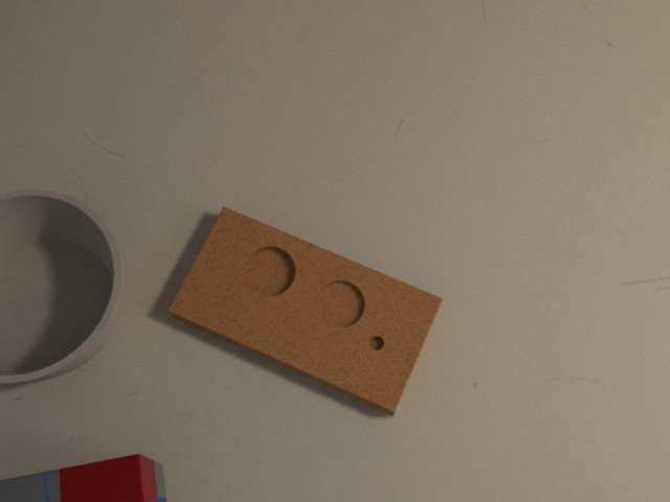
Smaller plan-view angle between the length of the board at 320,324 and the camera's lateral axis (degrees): 24
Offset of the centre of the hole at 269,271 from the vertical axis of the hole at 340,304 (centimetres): 4
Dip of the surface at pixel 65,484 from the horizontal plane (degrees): 0
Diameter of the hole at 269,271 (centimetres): 3
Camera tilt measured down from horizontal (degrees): 70
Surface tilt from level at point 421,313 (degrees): 0
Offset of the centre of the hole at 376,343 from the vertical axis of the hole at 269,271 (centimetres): 7
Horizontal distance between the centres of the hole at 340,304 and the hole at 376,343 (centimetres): 3
